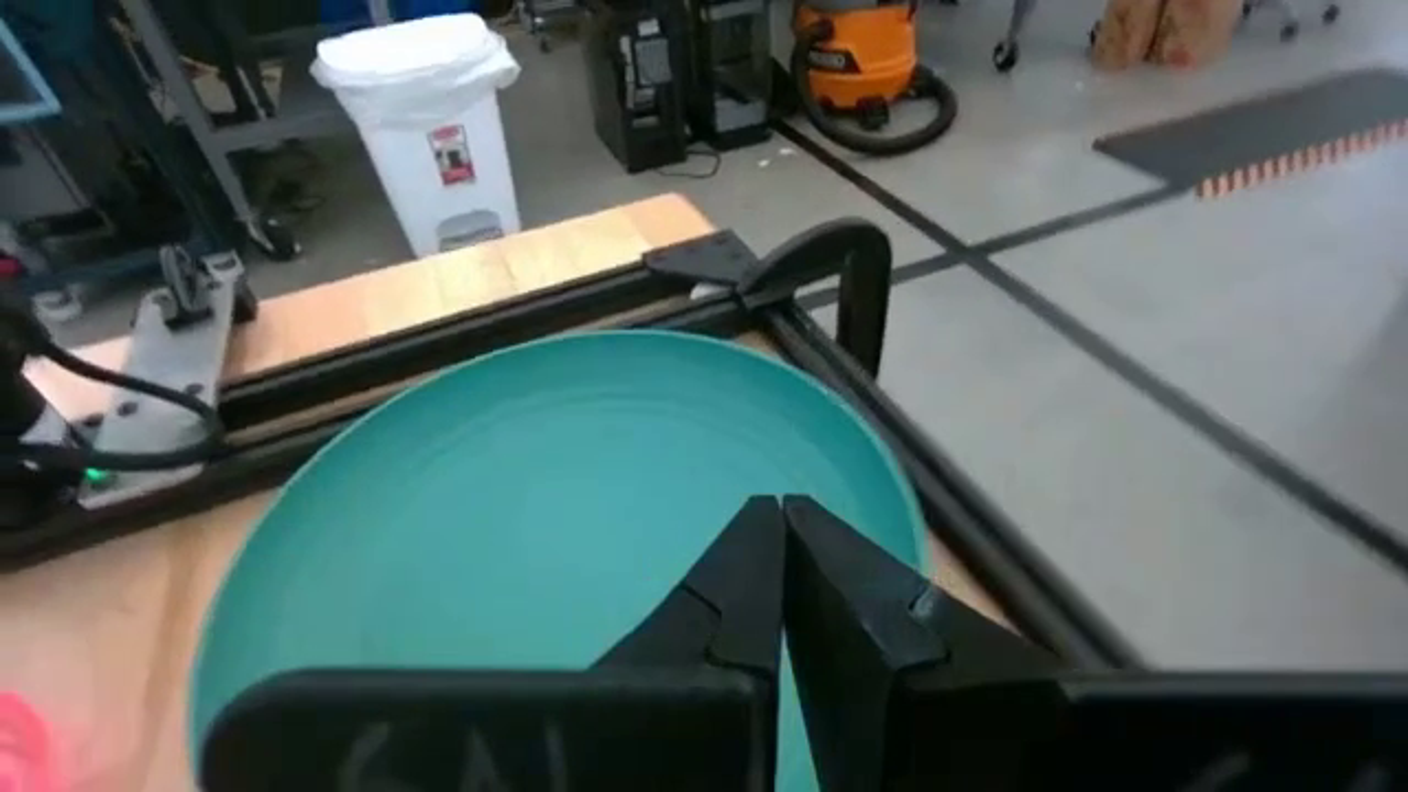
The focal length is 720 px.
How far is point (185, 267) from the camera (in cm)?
43.1
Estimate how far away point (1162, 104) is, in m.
2.752
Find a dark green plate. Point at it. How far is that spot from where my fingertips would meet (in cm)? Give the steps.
Where the fingertips would meet: pixel (777, 524), depth ≈ 10.9 cm
Dark green plate: pixel (487, 531), depth ≈ 29.8 cm
Forward = object depth - fingertip depth = 29.8 - 10.9 = 18.9 cm
Right of the fingertips ≈ -10.2 cm
Down from the fingertips ≈ 3.5 cm
Distance = sqrt(forward^2 + right^2 + down^2) = sqrt(18.9^2 + (-10.2)^2 + 3.5^2) = 21.8 cm
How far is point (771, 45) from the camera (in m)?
2.716
